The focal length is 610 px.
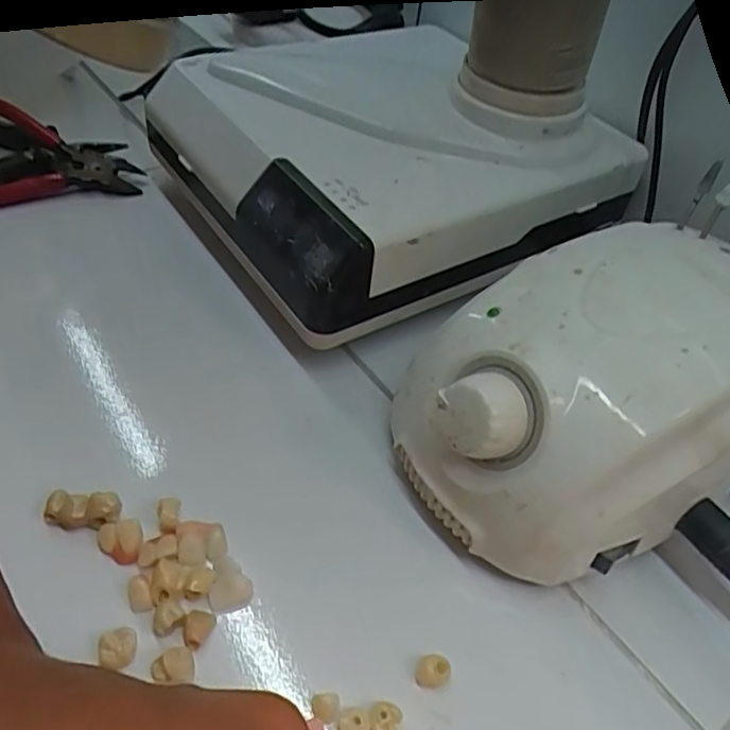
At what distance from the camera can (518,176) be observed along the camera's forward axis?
28.9 cm

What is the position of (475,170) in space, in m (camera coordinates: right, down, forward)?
(0.053, -0.094, 0.292)

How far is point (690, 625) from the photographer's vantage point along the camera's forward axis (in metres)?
0.22

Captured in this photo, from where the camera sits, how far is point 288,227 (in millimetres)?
261

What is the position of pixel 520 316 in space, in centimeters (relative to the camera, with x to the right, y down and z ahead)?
(5.5, -1.7, 21.4)

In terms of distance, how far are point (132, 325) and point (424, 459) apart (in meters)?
0.32

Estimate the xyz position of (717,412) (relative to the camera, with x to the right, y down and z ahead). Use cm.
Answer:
(11.4, 1.5, 19.6)

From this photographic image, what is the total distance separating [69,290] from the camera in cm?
41.4

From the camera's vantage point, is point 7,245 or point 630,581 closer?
point 630,581

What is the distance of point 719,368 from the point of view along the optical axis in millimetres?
198

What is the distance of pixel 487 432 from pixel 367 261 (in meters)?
0.09

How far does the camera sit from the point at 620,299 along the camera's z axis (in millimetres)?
209

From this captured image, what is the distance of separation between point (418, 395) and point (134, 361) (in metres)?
0.34

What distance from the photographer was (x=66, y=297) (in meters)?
0.42

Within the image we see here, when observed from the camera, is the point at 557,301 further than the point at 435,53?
No

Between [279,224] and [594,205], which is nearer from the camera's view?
[279,224]

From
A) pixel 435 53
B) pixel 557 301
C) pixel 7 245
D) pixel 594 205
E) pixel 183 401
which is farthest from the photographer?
pixel 183 401

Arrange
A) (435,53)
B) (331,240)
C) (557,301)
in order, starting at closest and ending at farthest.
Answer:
(557,301) < (331,240) < (435,53)

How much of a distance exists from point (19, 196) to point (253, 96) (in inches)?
6.15

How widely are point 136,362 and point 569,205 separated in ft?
1.19

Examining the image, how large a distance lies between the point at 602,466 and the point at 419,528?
0.08 meters

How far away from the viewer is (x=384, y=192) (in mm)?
269

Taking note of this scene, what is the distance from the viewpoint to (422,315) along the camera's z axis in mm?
297
